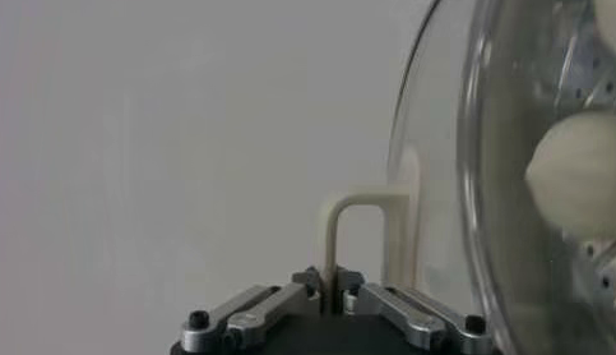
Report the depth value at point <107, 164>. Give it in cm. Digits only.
52.0
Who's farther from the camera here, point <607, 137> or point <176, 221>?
point <176, 221>
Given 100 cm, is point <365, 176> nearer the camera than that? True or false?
True.
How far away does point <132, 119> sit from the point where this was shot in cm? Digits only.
51.1
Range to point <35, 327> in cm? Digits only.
54.0
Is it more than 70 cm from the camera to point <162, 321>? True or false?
False.
